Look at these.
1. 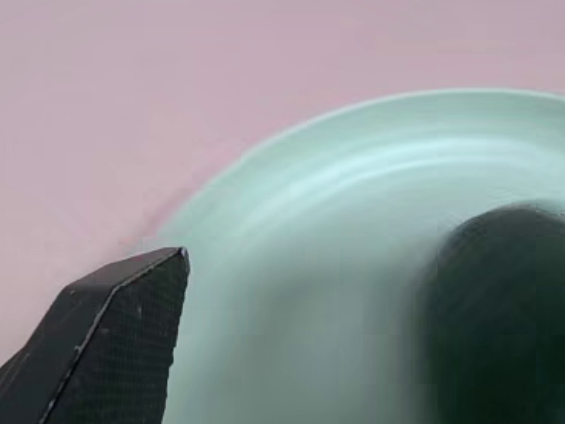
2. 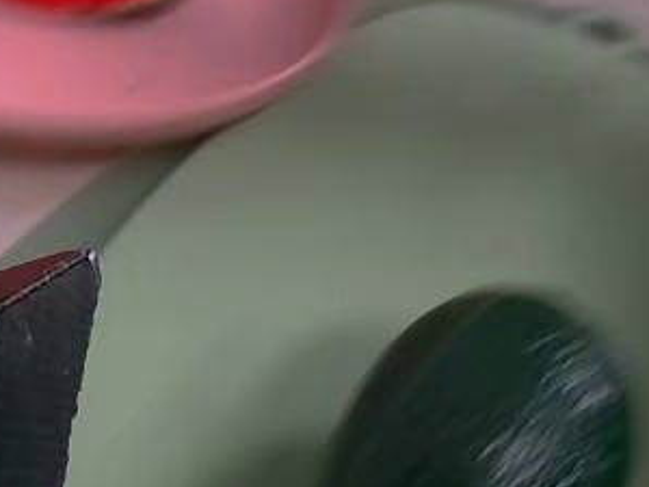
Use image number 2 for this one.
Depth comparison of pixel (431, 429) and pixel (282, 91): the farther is pixel (282, 91).
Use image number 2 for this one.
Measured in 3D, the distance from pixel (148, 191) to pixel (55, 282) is 156 millimetres.
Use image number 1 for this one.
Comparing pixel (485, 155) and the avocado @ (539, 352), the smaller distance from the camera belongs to the avocado @ (539, 352).
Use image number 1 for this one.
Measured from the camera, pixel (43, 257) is 208 millimetres away.
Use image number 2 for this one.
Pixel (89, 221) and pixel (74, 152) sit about 29 millimetres from each other.
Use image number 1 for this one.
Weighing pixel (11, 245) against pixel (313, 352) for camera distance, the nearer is pixel (313, 352).
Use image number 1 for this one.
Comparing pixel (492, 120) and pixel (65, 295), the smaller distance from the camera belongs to pixel (65, 295).
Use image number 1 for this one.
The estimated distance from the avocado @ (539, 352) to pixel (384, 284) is 68 millimetres.
